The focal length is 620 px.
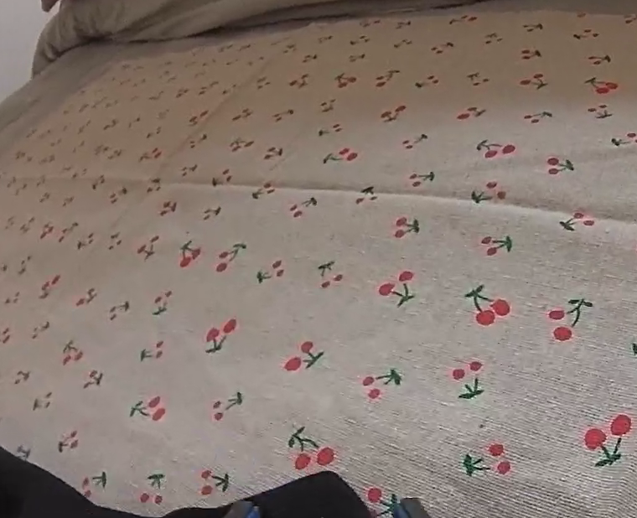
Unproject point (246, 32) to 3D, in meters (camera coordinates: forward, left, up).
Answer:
(0.518, 0.062, 0.200)

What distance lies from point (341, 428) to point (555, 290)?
80 millimetres

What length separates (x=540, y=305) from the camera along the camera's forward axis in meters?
0.184

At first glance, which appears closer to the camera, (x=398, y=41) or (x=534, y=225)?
(x=534, y=225)

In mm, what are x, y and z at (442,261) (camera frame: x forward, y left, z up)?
(216, -43, -1)

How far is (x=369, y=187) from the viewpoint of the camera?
10.46 inches

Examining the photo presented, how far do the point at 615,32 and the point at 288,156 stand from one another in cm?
18.7

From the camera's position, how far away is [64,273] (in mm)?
332

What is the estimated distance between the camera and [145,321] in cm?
26.5

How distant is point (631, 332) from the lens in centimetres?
16.3

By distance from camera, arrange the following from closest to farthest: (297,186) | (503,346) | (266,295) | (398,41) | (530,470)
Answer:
(530,470), (503,346), (266,295), (297,186), (398,41)

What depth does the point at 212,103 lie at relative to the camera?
407 millimetres

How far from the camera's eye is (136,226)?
1.080 ft

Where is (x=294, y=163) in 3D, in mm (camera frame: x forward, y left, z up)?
(305, 12, 48)

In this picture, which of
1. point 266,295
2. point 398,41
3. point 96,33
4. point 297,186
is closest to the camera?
point 266,295

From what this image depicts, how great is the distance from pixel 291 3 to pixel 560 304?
374 millimetres

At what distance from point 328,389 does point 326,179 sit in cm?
11.8

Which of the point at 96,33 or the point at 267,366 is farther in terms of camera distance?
the point at 96,33

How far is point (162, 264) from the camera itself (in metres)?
0.292

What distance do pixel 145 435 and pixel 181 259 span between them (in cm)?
9.7

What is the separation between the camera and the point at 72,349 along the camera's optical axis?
275mm

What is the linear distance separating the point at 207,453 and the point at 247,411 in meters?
0.019

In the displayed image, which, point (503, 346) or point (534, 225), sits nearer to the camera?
point (503, 346)
